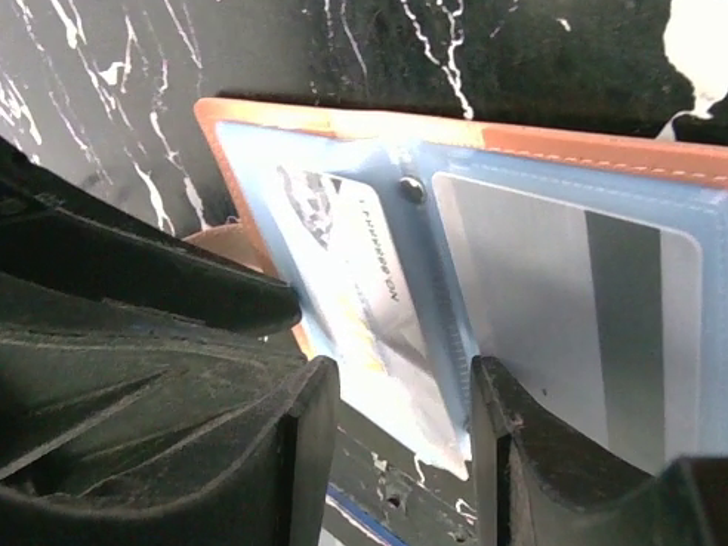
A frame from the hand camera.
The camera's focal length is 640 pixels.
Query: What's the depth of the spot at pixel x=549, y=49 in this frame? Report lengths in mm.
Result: 98 millimeters
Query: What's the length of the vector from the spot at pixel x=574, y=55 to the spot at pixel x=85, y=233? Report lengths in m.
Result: 0.127 meters
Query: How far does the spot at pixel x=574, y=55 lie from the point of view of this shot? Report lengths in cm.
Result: 9.6 centimeters
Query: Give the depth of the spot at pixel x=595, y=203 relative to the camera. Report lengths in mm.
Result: 98 millimeters
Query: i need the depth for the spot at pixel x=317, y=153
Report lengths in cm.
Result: 14.5 centimeters
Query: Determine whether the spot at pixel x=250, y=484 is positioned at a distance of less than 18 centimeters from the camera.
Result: yes
